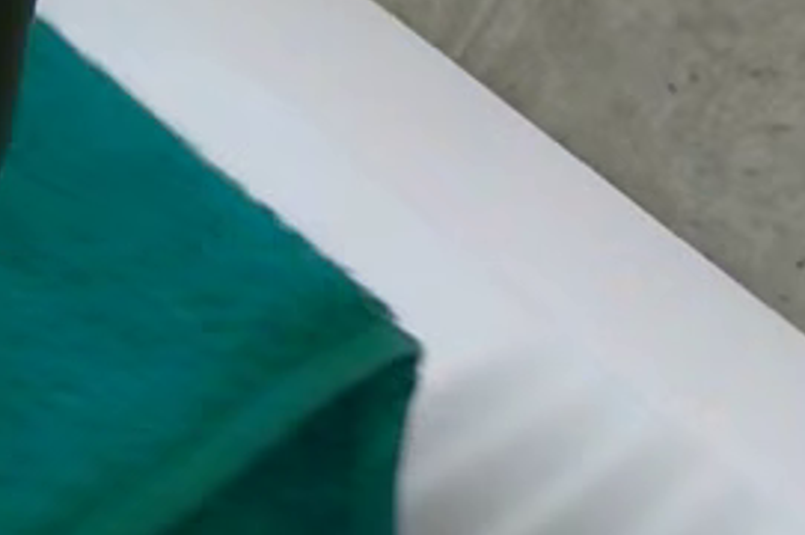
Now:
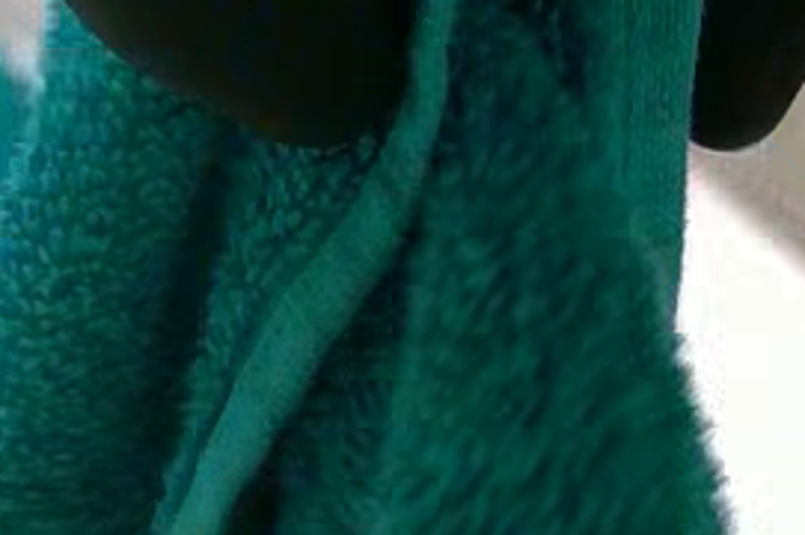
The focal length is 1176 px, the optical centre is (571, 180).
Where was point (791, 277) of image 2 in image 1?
[412, 51]
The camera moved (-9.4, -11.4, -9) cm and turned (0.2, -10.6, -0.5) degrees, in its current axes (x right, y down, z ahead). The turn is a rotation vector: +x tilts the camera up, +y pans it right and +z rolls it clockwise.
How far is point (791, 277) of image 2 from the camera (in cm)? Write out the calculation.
Match in image 1: (412, 51)
Lens distortion: small
Without the rotation = (412, 51) rotated by (-0.2, 10.6, 0.5) degrees = (632, 56)
Shift in y = 56 - 277 = -221 px
Pixels from centre = 56 - 180 = -124 px
Depth = (focal length * move down - pixels from centre * move ahead) / shift = (1176 * (-11.4) - (-124) * (-9)) / (-221) = (-13406.4 - 1116) / (-221) = -14522.4 / (-221) = 65.7 cm
